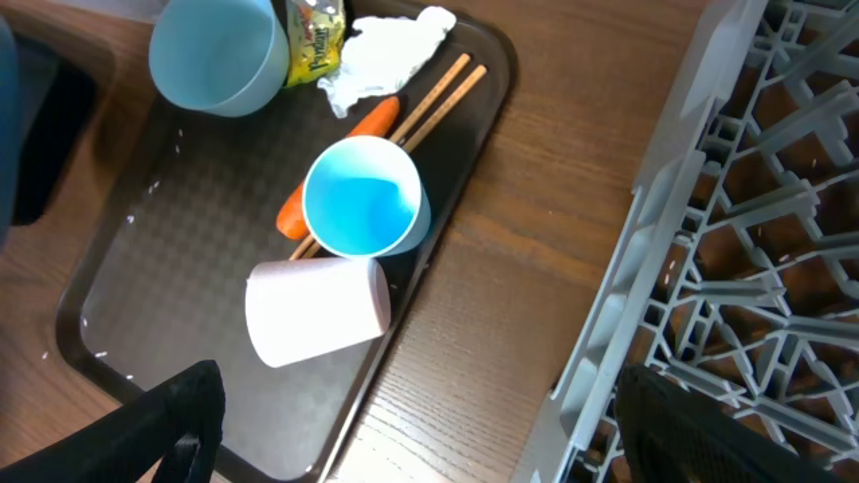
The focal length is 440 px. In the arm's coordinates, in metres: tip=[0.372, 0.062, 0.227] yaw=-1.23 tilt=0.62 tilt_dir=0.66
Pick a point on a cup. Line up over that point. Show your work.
Cup: pixel (365, 203)
Where the gripper would land: (495, 334)
Offset right in the picture ≈ -0.094 m
Offset up in the picture ≈ 0.097 m
Picture right, in the arm's axes = (cos(yaw), sin(yaw)) = (cos(-1.23), sin(-1.23)) = (0.334, -0.942)
Picture up, in the arm's axes = (-sin(yaw), cos(yaw)) = (0.942, 0.334)
Move = offset right × picture right + offset up × picture up = -0.094 × (0.334, -0.942) + 0.097 × (0.942, 0.334) = (0.060, 0.121) m
New position = tip + move = (0.372, 0.062) + (0.060, 0.121) = (0.432, 0.183) m
Distance to move = √(0.060² + 0.121²) = 0.135 m
Lined up already (within 0.02 m)? 0.135 ≥ 0.02, so no
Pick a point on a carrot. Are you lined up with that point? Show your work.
Carrot: pixel (373, 126)
Where the gripper would land: (495, 334)
Offset right in the picture ≈ -0.089 m
Offset up in the picture ≈ 0.158 m
Picture right, in the arm's axes = (cos(yaw), sin(yaw)) = (cos(-1.23), sin(-1.23)) = (0.334, -0.942)
Picture up, in the arm's axes = (-sin(yaw), cos(yaw)) = (0.942, 0.334)
Move = offset right × picture right + offset up × picture up = -0.089 × (0.334, -0.942) + 0.158 × (0.942, 0.334) = (0.119, 0.137) m
New position = tip + move = (0.372, 0.062) + (0.119, 0.137) = (0.491, 0.199) m
Distance to move = √(0.119² + 0.137²) = 0.181 m
Lined up (within 0.02 m)? 0.181 ≥ 0.02, so no
